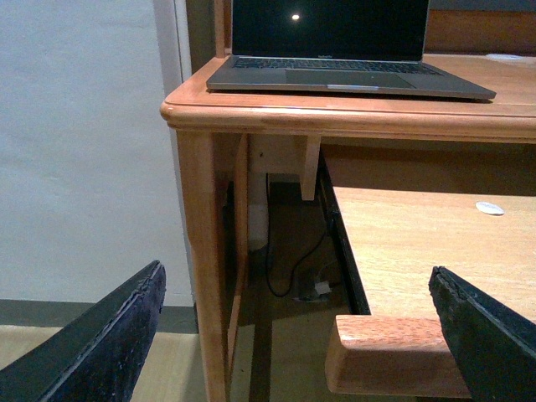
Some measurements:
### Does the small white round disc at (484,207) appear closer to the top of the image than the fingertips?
yes

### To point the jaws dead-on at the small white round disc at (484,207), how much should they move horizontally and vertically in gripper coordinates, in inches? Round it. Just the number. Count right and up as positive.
[8, -4]

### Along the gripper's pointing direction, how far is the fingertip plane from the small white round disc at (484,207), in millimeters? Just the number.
209

